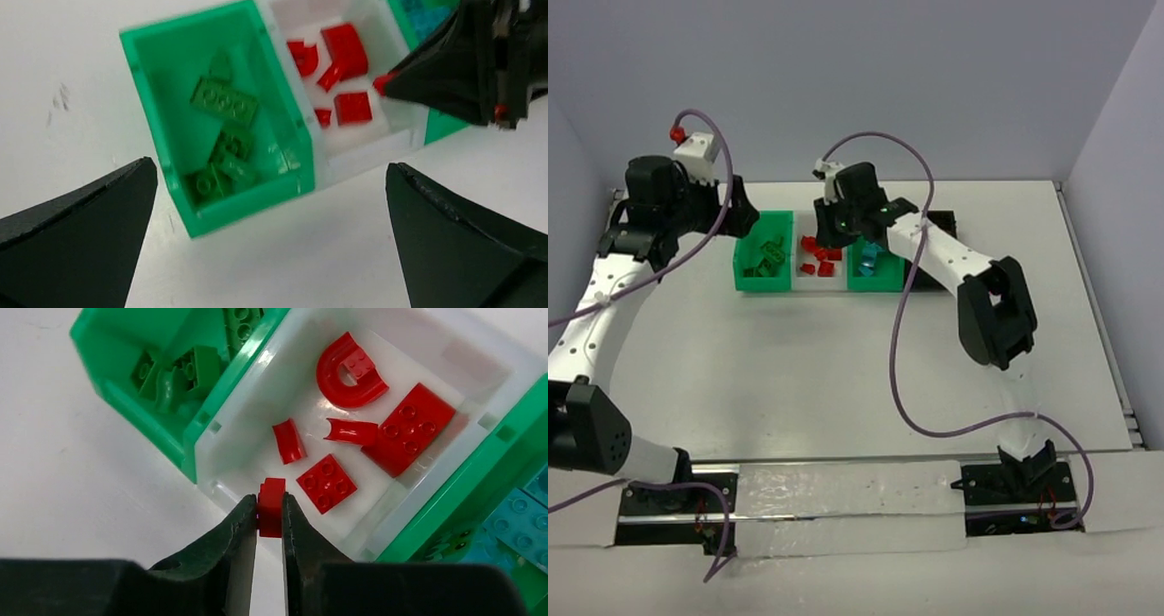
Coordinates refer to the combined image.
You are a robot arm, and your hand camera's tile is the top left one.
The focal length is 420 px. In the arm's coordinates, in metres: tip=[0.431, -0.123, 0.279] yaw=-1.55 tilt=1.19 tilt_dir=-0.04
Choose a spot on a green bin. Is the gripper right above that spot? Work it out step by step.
Green bin: pixel (171, 73)
Where the gripper would land: (240, 216)
Gap right in the picture: about -0.075 m
Gap up in the picture: about 0.140 m
Picture right, in the arm's axes = (cos(yaw), sin(yaw)) = (cos(-1.55), sin(-1.55)) = (0.021, -1.000)
Picture up, in the arm's axes = (-sin(yaw), cos(yaw)) = (1.000, 0.021)
Move = gap right * picture right + gap up * picture up = -0.075 * (0.021, -1.000) + 0.140 * (1.000, 0.021) = (0.138, 0.078) m
Goal = tip + move = (0.431, -0.123) + (0.138, 0.078) = (0.569, -0.045) m
Distance to move = sqrt(0.138^2 + 0.078^2) = 0.159 m
Lined up (within 0.02 m)? 0.159 >= 0.02, so no
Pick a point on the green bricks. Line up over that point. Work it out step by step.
Green bricks: pixel (226, 103)
Where the gripper would land: (240, 216)
Gap right in the picture: about -0.019 m
Gap up in the picture: about 0.110 m
Picture right, in the arm's axes = (cos(yaw), sin(yaw)) = (cos(-1.55), sin(-1.55)) = (0.021, -1.000)
Picture up, in the arm's axes = (-sin(yaw), cos(yaw)) = (1.000, 0.021)
Move = gap right * picture right + gap up * picture up = -0.019 * (0.021, -1.000) + 0.110 * (1.000, 0.021) = (0.110, 0.021) m
Goal = tip + move = (0.431, -0.123) + (0.110, 0.021) = (0.541, -0.102) m
Distance to move = sqrt(0.110^2 + 0.021^2) = 0.112 m
Lined up to begin with (within 0.02 m)? 0.112 >= 0.02, so no
